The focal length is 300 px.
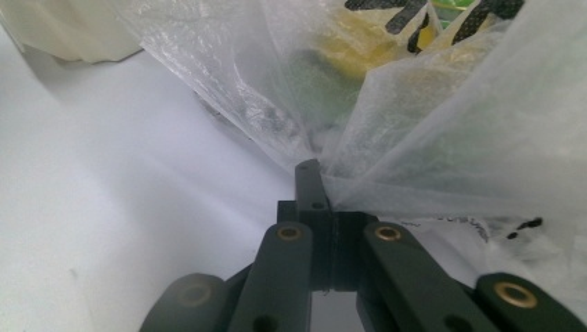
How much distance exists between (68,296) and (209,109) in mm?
115

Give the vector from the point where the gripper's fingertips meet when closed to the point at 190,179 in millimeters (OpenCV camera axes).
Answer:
(-62, 0, 44)

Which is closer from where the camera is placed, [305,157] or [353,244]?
[353,244]

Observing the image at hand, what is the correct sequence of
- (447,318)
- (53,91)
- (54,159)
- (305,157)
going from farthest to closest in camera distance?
1. (53,91)
2. (54,159)
3. (305,157)
4. (447,318)

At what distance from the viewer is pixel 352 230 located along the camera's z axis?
0.260 feet

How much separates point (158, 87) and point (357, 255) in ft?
0.602

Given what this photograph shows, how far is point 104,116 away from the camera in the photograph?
19.3 cm

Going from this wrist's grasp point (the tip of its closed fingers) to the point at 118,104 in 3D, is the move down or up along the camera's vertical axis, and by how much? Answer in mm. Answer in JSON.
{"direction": "up", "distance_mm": 47}

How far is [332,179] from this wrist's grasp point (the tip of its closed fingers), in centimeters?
1.6

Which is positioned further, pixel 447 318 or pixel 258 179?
pixel 258 179

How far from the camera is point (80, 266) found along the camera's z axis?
13.4 centimetres

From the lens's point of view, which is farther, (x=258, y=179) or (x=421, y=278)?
(x=258, y=179)

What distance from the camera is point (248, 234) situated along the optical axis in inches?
5.27

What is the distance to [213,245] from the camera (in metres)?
0.133

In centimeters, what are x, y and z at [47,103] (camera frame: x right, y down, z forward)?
(-17.2, -4.4, 21.0)

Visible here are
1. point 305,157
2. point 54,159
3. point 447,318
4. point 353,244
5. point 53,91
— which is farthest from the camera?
point 53,91

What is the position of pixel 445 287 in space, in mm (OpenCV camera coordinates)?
(27, 22, 53)

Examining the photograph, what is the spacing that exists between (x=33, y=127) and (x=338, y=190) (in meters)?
0.214

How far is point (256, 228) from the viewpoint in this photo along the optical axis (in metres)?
0.135

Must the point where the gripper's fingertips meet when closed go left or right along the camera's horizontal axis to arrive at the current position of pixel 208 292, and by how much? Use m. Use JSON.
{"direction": "left", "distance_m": 0.024}

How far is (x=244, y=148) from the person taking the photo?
0.539ft

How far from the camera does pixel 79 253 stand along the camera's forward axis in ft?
0.453

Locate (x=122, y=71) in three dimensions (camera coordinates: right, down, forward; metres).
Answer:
(-0.126, -0.070, 0.221)

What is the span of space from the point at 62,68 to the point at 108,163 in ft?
0.408

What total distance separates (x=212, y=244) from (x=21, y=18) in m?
0.204

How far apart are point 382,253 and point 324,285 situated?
0.080 ft

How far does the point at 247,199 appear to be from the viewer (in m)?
0.145
